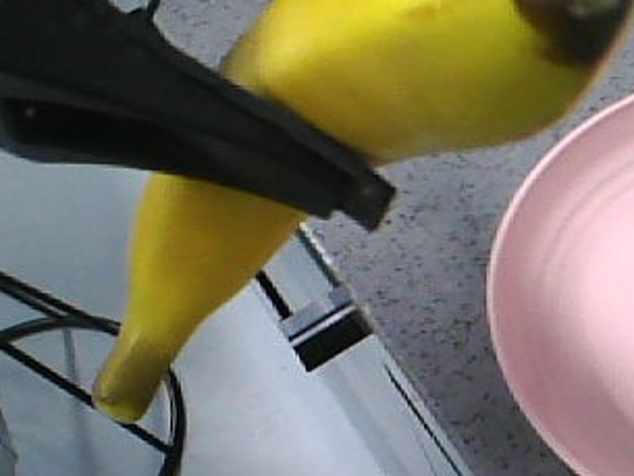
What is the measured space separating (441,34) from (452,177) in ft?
0.981

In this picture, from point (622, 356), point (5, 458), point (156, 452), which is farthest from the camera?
point (156, 452)

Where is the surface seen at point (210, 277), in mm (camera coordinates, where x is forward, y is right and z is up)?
(240, -25, -9)

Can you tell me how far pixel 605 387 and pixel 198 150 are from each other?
0.199 metres

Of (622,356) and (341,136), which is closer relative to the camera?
(341,136)

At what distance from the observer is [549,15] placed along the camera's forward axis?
125 mm

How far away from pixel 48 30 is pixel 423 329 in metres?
0.229

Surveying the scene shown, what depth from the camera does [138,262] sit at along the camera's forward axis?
0.248 metres

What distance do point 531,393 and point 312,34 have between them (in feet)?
0.636

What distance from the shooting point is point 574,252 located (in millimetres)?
381

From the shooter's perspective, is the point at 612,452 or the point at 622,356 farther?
the point at 622,356

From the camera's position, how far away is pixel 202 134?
197 mm

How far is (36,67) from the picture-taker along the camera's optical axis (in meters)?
0.187

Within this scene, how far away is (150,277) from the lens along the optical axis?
0.245 m

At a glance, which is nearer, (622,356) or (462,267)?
(622,356)

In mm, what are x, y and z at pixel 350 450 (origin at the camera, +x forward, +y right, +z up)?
(1267, 41, -265)

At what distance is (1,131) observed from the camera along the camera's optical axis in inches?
8.13

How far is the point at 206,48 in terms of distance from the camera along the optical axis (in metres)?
0.530

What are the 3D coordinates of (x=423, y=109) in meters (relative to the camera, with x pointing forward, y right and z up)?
(0.149, 0.015, 0.019)

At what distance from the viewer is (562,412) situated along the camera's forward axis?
33.3cm

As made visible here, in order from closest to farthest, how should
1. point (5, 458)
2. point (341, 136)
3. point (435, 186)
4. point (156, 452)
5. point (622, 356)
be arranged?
point (341, 136), point (622, 356), point (435, 186), point (5, 458), point (156, 452)

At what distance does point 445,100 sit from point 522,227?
24.2 cm

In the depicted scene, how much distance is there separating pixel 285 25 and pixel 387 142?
0.033m
